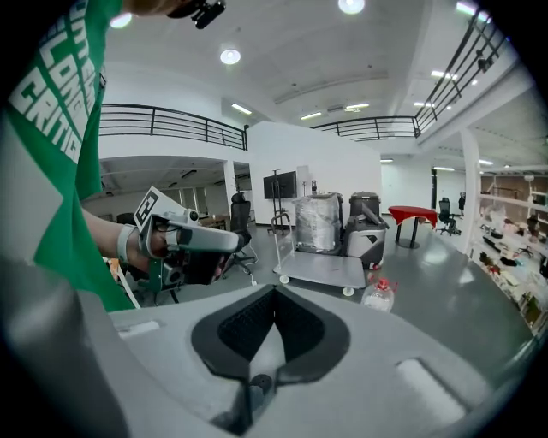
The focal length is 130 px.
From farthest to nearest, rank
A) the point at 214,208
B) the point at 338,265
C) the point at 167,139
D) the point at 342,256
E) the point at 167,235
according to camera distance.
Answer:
the point at 214,208 > the point at 167,139 > the point at 342,256 > the point at 338,265 > the point at 167,235

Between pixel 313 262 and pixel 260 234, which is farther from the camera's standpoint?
pixel 260 234

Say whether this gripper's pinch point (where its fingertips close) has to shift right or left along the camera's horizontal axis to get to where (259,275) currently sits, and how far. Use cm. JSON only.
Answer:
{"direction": "left", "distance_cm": 21.1}

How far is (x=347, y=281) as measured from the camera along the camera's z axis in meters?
1.229

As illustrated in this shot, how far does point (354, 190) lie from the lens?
9.200 feet

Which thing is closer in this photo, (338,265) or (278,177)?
(338,265)

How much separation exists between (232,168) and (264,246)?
8.868ft

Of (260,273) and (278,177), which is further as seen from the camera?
(278,177)

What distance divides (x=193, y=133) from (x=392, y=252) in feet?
17.583

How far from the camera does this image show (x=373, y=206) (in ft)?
6.640

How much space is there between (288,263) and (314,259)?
0.392m

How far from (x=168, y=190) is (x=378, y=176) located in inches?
369.52

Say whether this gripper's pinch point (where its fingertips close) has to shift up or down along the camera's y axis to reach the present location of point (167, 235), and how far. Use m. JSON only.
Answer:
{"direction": "up", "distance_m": 0.037}

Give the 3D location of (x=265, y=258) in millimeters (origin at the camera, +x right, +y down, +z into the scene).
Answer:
(-146, 669, 2351)

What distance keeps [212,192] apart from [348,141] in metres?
7.894

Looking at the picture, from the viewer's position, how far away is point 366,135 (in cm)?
338.0

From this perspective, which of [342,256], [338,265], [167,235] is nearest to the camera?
[167,235]

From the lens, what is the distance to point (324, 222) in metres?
1.860

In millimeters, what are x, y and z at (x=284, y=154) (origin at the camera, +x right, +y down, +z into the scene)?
(332, -2075, 3611)

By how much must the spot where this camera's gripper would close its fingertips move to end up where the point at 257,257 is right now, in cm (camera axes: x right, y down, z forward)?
(-31.1, 60.9, 233.5)

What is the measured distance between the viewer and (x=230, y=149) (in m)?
3.710

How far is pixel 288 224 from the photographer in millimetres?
3908

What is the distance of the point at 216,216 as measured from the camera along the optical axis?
3155 millimetres

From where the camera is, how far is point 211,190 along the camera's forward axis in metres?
7.919

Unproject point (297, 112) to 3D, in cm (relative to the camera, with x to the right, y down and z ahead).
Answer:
(133.9, -621.8, 588.0)

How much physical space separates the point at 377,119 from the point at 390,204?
10.994 feet

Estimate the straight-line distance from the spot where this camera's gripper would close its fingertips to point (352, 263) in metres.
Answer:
1.865
